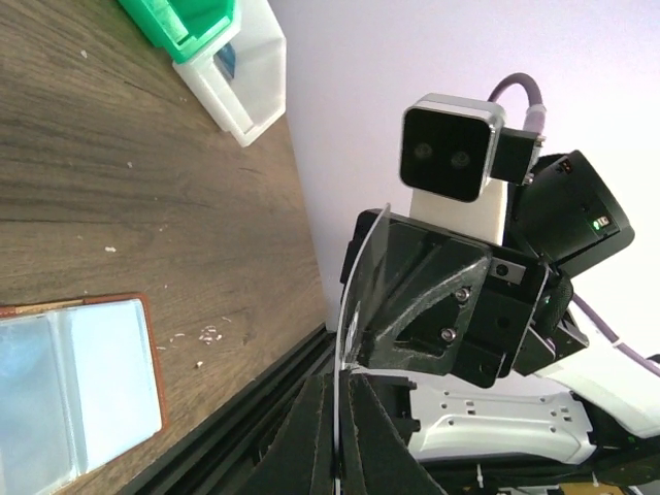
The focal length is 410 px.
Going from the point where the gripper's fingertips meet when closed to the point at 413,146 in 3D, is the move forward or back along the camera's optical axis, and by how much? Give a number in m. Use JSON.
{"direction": "forward", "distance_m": 0.094}

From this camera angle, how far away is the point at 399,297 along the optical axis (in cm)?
15.5

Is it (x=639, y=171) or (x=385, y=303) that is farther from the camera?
(x=639, y=171)

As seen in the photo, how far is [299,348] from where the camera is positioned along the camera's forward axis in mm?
590

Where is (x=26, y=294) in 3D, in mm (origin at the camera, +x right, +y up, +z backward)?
(-174, -25, -226)

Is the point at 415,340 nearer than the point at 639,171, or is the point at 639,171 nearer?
the point at 415,340

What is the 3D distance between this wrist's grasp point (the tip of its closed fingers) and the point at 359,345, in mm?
47

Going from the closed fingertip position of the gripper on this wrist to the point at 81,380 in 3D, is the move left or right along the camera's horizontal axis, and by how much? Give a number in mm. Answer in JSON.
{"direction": "left", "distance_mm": 150}

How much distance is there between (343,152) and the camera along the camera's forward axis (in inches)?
30.77

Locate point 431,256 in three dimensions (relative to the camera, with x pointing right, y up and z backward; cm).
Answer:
(4.3, -0.2, -17.8)

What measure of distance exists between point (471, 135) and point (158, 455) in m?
0.301

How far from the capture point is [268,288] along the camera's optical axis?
529mm

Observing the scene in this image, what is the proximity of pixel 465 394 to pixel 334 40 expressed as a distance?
0.672 m

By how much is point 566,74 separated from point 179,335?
72.9 cm

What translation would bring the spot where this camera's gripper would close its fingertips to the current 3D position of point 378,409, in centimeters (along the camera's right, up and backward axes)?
(0.7, 0.6, 2.3)

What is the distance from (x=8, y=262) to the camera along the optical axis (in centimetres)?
22.0

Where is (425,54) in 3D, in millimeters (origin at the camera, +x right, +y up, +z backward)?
(168, 363, -740)

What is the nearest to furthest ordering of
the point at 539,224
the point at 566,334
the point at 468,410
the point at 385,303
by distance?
the point at 385,303, the point at 539,224, the point at 566,334, the point at 468,410

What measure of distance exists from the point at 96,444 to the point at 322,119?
26.61 inches

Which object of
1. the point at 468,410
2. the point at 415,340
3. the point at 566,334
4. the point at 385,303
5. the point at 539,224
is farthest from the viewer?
the point at 468,410

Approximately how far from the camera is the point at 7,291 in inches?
8.54

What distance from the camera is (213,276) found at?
413 millimetres

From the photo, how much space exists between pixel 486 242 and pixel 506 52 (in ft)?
2.132

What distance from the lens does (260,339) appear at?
18.86 inches

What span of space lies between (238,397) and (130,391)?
159 millimetres

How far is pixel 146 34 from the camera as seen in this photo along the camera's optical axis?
369mm

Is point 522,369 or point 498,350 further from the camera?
point 522,369
